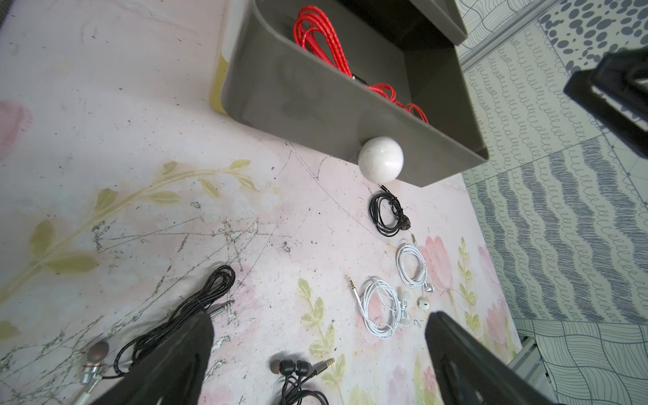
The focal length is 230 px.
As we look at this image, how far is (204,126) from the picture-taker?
274 mm

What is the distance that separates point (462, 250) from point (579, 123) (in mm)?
380

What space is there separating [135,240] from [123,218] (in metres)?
0.021

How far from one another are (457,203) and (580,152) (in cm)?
27.3

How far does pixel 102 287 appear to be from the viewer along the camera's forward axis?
18.4 centimetres

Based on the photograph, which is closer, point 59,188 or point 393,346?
point 59,188

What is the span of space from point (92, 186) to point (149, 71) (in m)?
0.138

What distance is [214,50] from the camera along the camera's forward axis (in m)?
0.316

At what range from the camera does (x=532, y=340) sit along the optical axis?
56.9cm

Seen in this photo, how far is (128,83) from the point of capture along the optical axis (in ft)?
0.794

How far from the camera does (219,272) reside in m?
0.230

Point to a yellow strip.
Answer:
[219, 77]

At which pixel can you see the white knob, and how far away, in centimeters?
(381, 160), 14.2 centimeters

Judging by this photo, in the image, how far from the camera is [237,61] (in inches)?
4.23

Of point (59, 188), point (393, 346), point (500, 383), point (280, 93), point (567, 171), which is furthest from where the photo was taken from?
point (567, 171)

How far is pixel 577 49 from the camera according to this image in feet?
1.720

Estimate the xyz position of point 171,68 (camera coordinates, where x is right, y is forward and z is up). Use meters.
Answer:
(-0.178, 0.274, 0.146)

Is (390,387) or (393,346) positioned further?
(393,346)

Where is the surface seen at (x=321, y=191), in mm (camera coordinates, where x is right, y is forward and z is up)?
(2, 342, 9)
